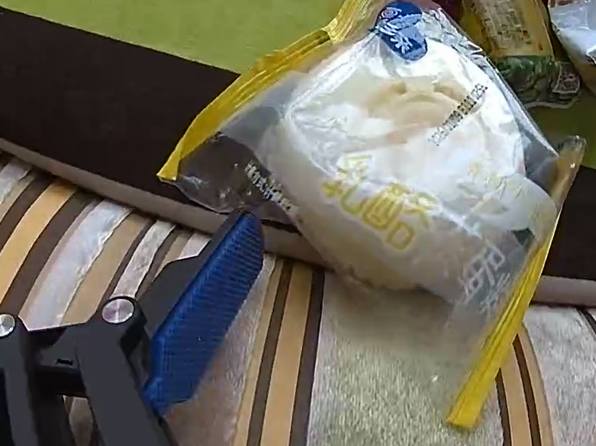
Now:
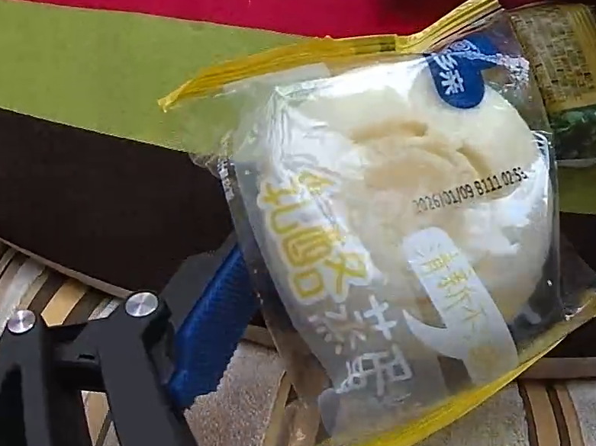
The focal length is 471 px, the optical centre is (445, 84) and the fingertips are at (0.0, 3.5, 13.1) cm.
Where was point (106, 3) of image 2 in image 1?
out of view
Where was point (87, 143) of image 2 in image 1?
[100, 48]
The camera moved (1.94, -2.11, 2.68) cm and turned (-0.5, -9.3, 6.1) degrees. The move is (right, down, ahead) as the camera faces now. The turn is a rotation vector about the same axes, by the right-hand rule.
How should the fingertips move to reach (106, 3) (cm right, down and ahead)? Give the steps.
In image 1: out of view, so can't triangulate
Depth ≈ 13.5 cm
Right of the camera ≈ -12.2 cm
Down from the camera ≈ -2.9 cm
From the fingertips = (right, down, depth) − fingertips = (-12.2, -2.9, 13.5) − (0.0, 3.5, 13.1) = (-12.2, -6.4, 0.4) cm
Between the fingers? no
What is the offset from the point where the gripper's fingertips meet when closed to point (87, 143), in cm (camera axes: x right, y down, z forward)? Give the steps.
In image 1: (100, 48)
Lens distortion: too large to triangulate
Depth ≈ 11.7 cm
Right of the camera ≈ -11.4 cm
Down from the camera ≈ 1.9 cm
From the fingertips = (right, down, depth) − fingertips = (-11.4, 1.9, 11.7) − (0.0, 3.5, 13.1) = (-11.4, -1.6, -1.4) cm
Between the fingers? no
